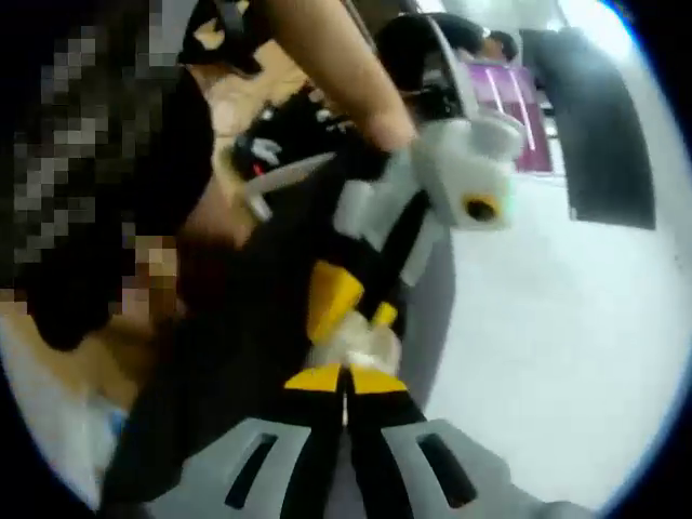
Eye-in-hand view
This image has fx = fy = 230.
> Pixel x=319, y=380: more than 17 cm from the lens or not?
Nope.
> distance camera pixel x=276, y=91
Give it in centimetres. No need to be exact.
Estimated at 100 cm.
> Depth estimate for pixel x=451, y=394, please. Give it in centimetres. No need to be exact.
I'd say 60 cm.
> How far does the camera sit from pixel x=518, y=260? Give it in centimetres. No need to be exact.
That's 80 cm.
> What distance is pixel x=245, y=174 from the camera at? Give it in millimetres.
Around 927 mm.
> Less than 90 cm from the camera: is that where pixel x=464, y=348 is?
Yep.
